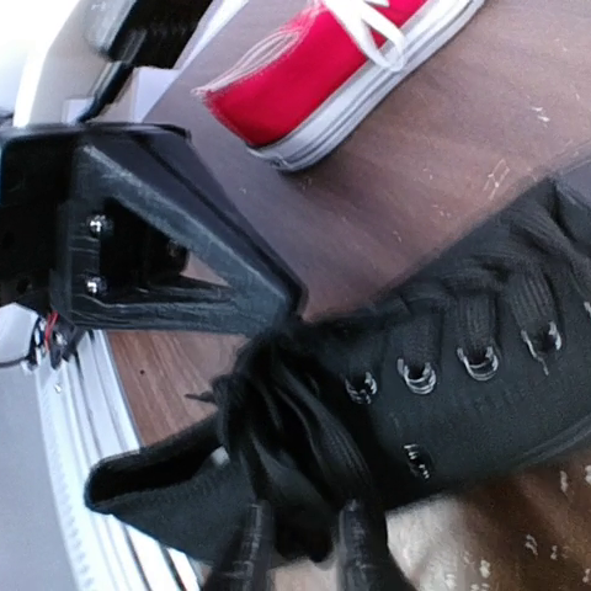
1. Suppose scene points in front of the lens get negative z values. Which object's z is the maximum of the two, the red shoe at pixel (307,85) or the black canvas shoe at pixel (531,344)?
The black canvas shoe
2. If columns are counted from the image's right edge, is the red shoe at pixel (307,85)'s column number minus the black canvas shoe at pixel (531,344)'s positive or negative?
Positive
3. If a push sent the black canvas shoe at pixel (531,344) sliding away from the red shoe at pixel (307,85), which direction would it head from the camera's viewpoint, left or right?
Right
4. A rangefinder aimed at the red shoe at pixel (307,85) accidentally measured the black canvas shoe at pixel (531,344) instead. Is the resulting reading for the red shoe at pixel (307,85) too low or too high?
Too low
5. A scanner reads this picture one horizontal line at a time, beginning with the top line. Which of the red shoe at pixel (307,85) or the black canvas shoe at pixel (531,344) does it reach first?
The red shoe
